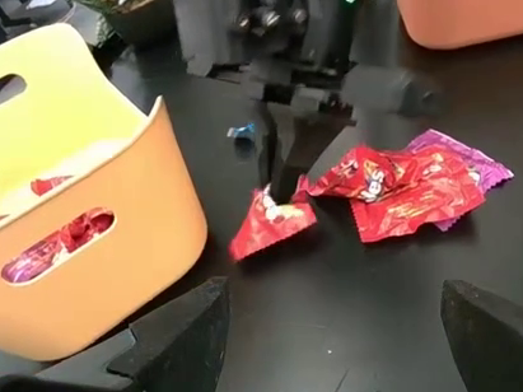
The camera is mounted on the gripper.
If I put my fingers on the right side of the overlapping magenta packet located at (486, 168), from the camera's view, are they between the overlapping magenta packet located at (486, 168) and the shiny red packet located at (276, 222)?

no

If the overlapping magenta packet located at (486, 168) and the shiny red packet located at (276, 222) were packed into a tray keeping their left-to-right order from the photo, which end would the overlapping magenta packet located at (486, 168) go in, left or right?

right

